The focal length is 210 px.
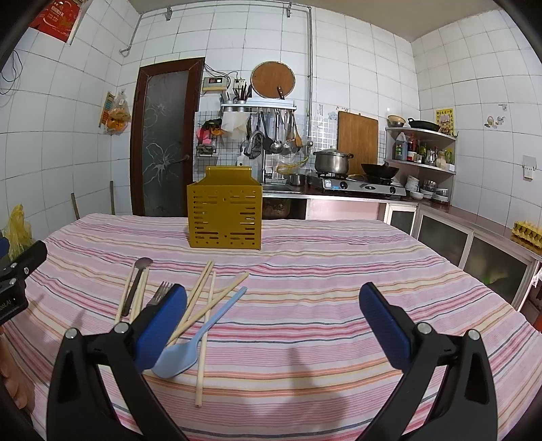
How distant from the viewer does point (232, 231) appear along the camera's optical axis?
1.378 feet

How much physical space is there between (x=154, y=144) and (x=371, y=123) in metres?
1.989

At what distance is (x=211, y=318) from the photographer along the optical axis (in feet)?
0.722

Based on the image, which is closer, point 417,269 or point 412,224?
point 417,269

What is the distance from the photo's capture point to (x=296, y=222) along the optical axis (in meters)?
0.581

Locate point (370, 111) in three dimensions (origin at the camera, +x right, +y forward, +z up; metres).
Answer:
(0.946, 1.640, 1.064)

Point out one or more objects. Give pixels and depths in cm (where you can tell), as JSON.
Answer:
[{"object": "pot", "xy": [331, 161], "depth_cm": 133.3}, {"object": "dark spoon", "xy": [137, 282], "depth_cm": 26.9}, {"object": "fork", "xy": [161, 292]}, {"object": "light blue plastic spoon", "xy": [189, 349], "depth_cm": 17.1}]

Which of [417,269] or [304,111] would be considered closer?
[417,269]

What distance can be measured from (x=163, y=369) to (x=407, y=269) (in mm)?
407

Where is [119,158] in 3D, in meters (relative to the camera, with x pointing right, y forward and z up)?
(-1.417, 1.494, 0.589)

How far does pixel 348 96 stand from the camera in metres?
1.581

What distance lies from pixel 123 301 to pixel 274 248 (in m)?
0.306

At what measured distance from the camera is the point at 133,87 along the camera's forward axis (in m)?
1.308

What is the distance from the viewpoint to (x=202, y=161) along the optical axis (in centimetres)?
160.7

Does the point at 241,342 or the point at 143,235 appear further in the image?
the point at 143,235

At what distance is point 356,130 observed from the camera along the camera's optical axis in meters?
1.659

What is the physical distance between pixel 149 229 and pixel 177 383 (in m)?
0.450

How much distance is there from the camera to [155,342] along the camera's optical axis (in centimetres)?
6.6
